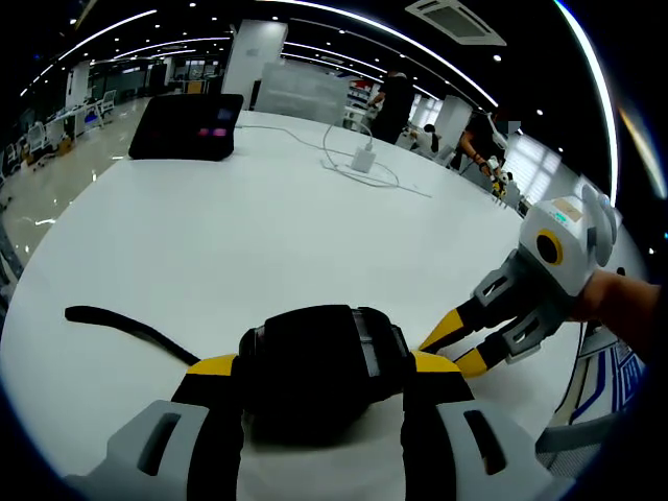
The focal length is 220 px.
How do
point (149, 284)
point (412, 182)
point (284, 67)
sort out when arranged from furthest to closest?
point (284, 67), point (412, 182), point (149, 284)

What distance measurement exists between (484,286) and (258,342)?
0.189m

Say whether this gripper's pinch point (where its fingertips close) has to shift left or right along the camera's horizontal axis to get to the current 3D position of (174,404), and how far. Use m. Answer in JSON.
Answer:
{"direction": "left", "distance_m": 0.059}

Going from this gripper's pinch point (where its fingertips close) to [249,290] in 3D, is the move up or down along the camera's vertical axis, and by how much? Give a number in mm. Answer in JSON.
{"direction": "up", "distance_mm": 26}

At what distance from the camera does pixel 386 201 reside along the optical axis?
40.8 centimetres

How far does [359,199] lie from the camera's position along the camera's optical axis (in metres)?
0.375

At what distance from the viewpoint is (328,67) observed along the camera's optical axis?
466.0 cm

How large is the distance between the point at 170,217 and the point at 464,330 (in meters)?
0.331

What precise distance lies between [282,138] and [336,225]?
0.398 m

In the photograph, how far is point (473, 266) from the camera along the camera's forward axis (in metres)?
0.337

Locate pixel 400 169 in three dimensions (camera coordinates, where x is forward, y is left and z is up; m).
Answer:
(0.652, -0.235, 0.272)

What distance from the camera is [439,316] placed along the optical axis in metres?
0.224

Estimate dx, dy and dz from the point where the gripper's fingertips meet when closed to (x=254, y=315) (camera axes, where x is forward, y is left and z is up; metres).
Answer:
(0.051, 0.063, 0.009)

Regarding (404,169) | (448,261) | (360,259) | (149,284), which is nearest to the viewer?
(149,284)

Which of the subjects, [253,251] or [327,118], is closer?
[253,251]

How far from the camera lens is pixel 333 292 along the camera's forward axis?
0.686 ft

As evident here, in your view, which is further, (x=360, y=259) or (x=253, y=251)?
(x=360, y=259)

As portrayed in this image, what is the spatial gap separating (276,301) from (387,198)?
1.071 feet

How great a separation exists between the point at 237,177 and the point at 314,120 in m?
0.819

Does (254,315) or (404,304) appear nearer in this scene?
(254,315)

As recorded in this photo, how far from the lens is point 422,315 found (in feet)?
0.716

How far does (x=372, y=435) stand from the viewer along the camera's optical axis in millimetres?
117

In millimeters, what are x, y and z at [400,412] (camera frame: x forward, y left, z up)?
(134, -57, -125)

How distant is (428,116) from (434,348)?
6846 mm

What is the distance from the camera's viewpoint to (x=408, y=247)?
31.0 cm

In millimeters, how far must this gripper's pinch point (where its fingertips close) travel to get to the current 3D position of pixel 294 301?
82

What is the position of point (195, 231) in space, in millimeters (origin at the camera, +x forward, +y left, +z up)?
(211, 145, 25)
